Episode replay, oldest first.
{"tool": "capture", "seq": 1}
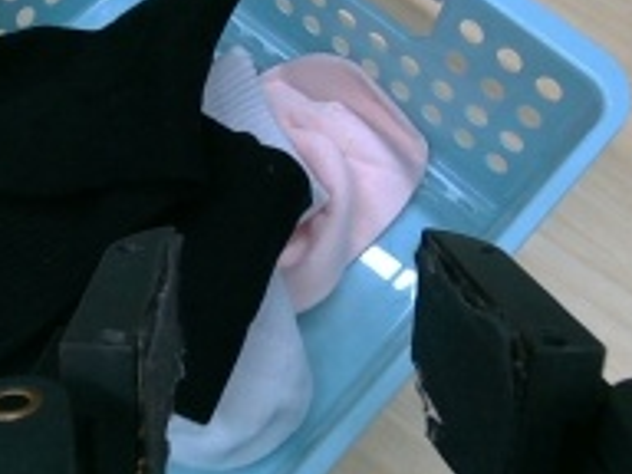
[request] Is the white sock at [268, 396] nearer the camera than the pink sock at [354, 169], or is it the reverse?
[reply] white sock
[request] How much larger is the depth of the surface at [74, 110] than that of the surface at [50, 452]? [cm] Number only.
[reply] 18
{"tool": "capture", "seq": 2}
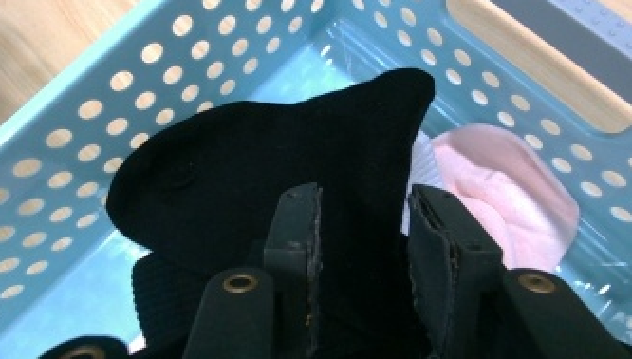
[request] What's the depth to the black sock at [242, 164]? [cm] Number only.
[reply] 19
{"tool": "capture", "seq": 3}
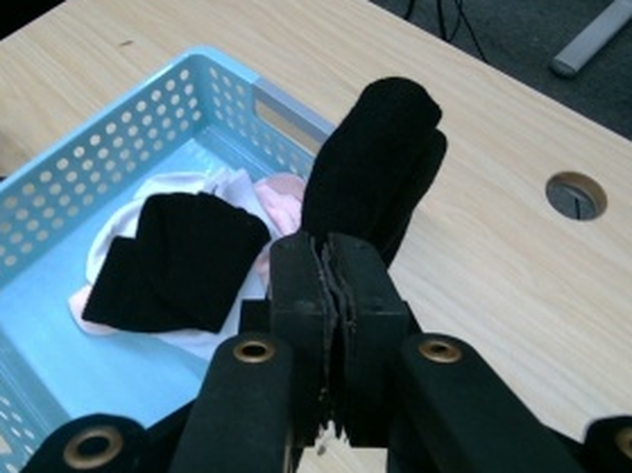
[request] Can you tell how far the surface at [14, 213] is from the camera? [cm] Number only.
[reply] 34
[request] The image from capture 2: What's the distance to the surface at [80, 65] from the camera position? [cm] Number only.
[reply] 14
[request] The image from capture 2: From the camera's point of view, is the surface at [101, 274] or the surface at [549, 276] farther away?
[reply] surface at [101, 274]
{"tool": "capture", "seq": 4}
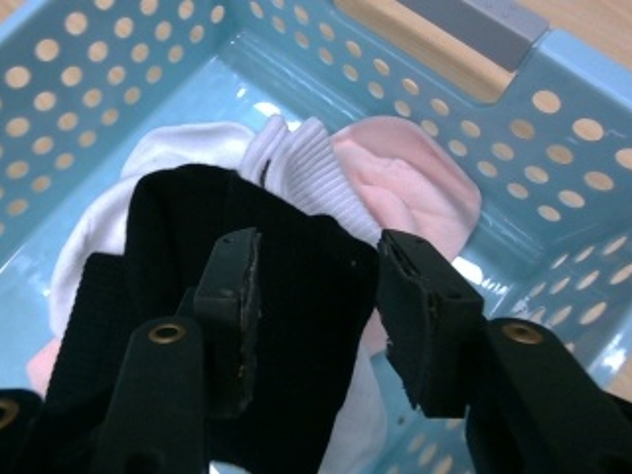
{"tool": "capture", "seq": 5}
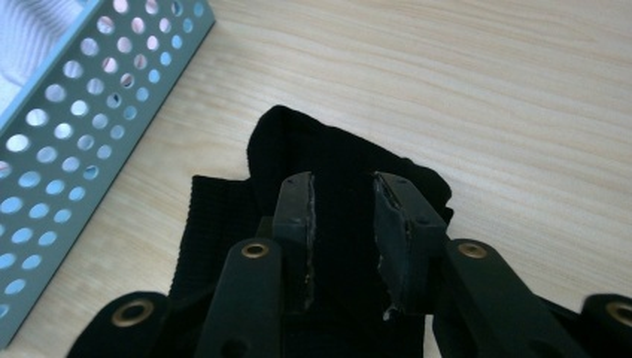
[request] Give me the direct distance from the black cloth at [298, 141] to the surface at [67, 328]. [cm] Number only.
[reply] 18
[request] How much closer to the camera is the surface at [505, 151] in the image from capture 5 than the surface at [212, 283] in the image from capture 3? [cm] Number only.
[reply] 12
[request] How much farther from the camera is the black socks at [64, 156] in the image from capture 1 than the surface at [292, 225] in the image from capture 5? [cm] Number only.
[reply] 16
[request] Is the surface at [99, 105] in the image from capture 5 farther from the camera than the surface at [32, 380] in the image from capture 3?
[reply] No.
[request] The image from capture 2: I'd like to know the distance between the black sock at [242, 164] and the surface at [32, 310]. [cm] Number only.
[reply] 13
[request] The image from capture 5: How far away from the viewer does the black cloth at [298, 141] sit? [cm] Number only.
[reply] 21
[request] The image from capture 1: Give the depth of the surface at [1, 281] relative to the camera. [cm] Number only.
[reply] 23
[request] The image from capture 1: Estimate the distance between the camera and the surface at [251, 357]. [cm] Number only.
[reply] 23
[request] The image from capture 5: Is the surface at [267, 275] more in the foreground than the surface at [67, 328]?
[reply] Yes.
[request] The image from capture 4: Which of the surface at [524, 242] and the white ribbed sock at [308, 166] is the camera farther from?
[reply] surface at [524, 242]
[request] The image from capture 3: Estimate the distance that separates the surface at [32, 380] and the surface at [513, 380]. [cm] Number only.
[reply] 34
